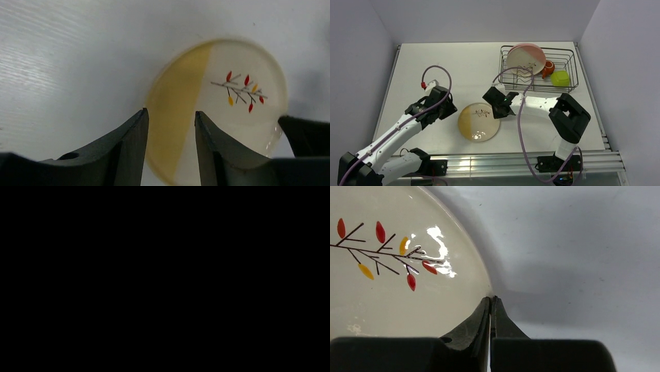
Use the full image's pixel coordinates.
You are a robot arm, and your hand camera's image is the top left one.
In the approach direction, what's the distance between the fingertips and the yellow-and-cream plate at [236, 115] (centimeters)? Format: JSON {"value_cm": 8}
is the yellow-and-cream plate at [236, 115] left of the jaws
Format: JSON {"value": false}
